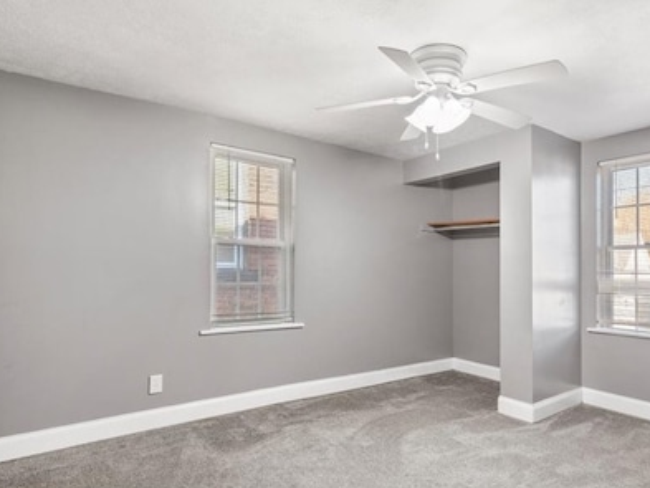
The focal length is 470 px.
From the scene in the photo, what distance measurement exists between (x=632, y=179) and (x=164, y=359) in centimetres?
420

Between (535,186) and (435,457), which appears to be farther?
(535,186)

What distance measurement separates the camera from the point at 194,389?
12.8 ft

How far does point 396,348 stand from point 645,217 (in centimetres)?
274

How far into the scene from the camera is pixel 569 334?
4.09 metres

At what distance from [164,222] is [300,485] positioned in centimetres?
220

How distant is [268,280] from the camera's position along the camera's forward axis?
4393 millimetres

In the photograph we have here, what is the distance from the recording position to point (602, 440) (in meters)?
3.21

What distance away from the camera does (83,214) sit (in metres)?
3.51

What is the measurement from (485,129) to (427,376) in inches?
109

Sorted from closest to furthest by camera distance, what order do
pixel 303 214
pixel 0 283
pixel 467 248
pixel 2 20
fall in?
pixel 2 20 < pixel 0 283 < pixel 303 214 < pixel 467 248

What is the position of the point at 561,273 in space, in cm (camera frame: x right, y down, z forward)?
(212, 27, 401)

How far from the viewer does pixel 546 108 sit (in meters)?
3.42

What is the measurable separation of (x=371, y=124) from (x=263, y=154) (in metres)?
1.01

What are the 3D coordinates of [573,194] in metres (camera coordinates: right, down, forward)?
(2.31, -0.46, 4.17)

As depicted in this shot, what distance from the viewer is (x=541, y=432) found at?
3.43 metres

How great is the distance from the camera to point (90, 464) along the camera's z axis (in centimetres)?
307

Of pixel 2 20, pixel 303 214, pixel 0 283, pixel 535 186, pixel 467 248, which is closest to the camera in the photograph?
pixel 2 20

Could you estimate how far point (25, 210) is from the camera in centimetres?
333

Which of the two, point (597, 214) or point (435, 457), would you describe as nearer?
point (435, 457)

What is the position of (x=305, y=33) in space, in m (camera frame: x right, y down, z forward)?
(-0.09, -1.09, 2.52)

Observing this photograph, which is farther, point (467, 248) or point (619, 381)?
point (467, 248)

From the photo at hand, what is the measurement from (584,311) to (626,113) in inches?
71.0
